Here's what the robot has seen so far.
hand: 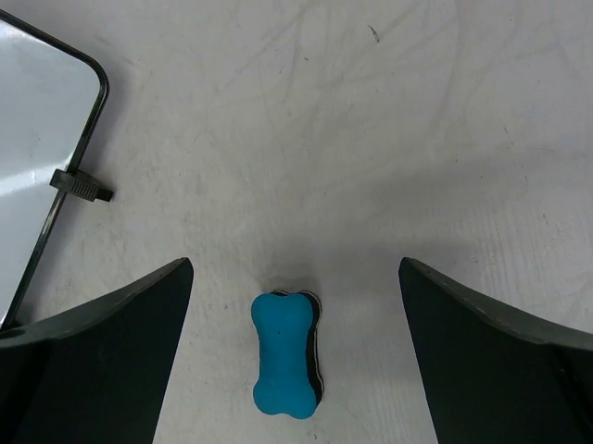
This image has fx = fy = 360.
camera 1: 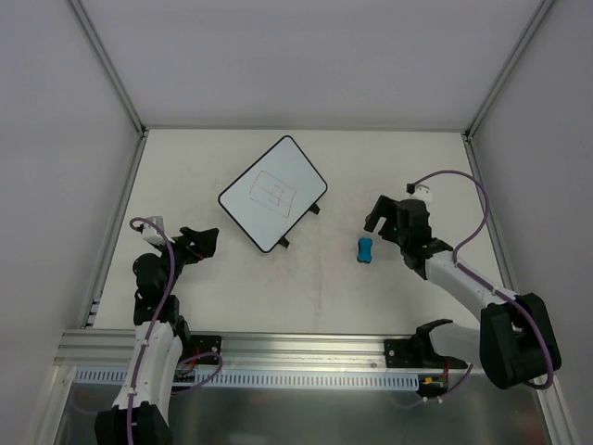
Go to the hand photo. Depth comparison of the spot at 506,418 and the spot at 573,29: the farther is the spot at 573,29.
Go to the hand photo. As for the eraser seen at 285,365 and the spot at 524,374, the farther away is the eraser seen at 285,365.
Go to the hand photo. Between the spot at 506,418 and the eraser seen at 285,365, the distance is 0.145 m.
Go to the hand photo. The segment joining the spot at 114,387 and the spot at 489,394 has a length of 0.090 m.
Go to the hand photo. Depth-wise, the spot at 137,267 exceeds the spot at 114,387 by 0.189 m.
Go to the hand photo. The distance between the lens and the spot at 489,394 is 0.082 m.
